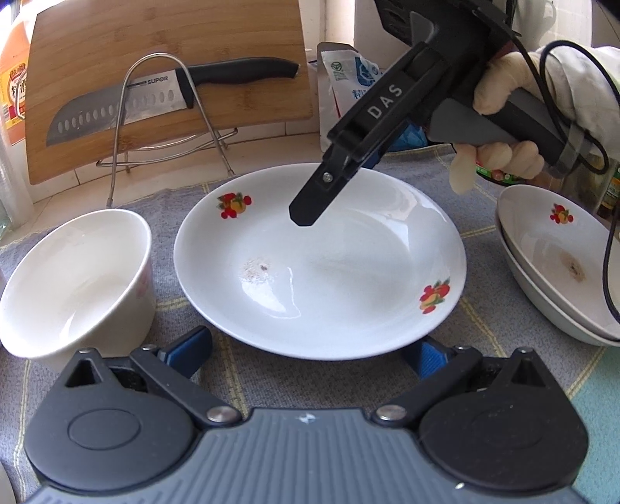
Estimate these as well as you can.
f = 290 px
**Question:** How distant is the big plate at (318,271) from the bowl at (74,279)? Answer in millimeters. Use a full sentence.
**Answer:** The segment joining the bowl at (74,279) and the big plate at (318,271) has a length of 176 mm.

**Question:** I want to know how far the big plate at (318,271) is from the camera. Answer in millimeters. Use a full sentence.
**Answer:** From where the picture was taken, the big plate at (318,271) is about 190 mm away.

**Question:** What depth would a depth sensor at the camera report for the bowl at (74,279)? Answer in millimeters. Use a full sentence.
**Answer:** The range from the camera to the bowl at (74,279) is 151 mm.

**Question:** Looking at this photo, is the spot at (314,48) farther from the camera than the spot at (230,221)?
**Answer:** Yep.

